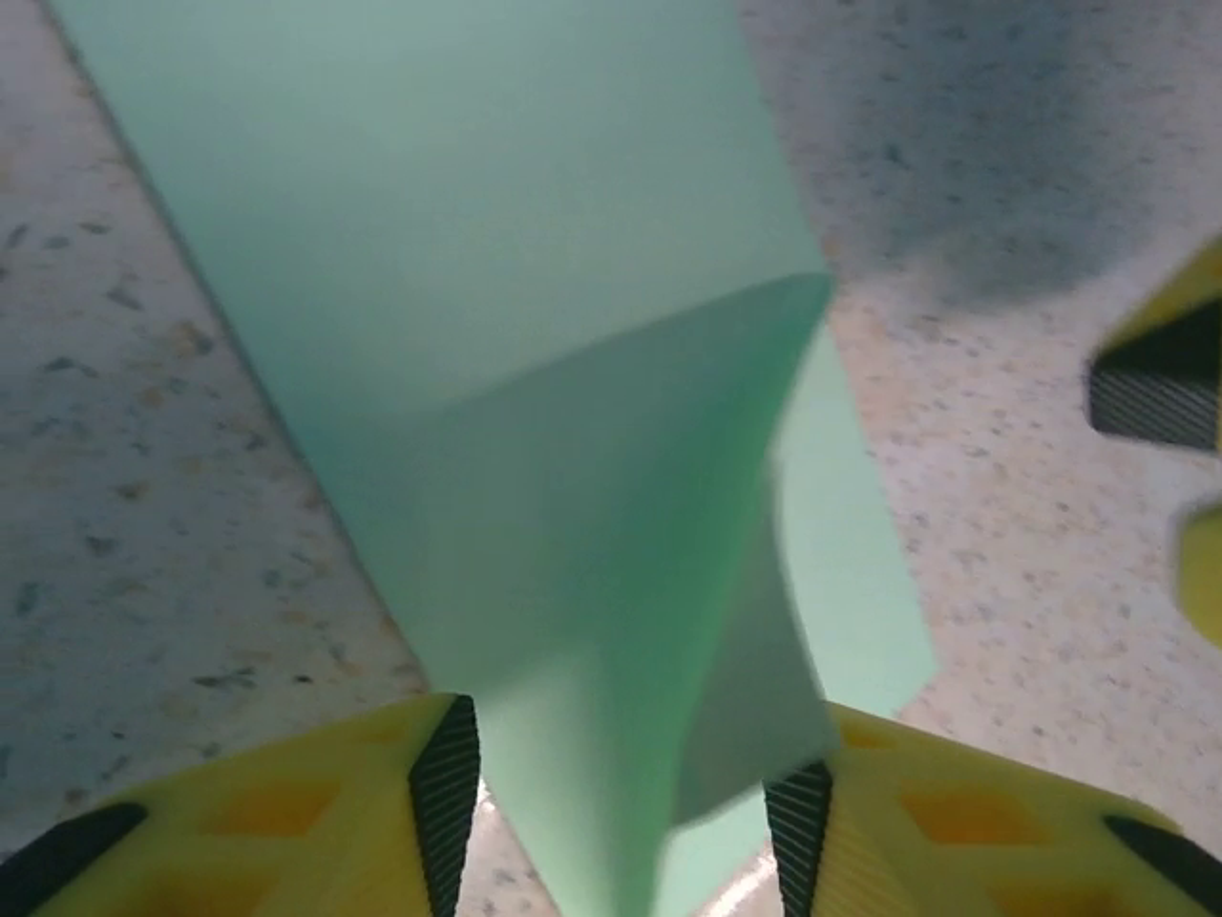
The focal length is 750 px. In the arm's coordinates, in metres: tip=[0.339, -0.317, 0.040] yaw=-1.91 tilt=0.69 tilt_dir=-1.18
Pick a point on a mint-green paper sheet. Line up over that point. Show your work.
Mint-green paper sheet: at (499, 239)
Where the gripper would land: (621, 730)
Gap right in the picture ≈ -0.005 m
Gap up in the picture ≈ 0.066 m
Picture right, in the arm's axes = (cos(yaw), sin(yaw)) = (cos(-1.91), sin(-1.91)) = (-0.333, -0.943)
Picture up, in the arm's axes = (-sin(yaw), cos(yaw)) = (0.943, -0.333)
Move = gap right × picture right + gap up × picture up = -0.005 × (-0.333, -0.943) + 0.066 × (0.943, -0.333) = (0.064, -0.017) m
Target = tip + move = (0.339, -0.317) + (0.064, -0.017) = (0.403, -0.334) m
Distance to move = √(0.064² + (-0.017)²) = 0.066 m
Lined up to begin with (within 0.02 m)? 0.066 ≥ 0.02, so no
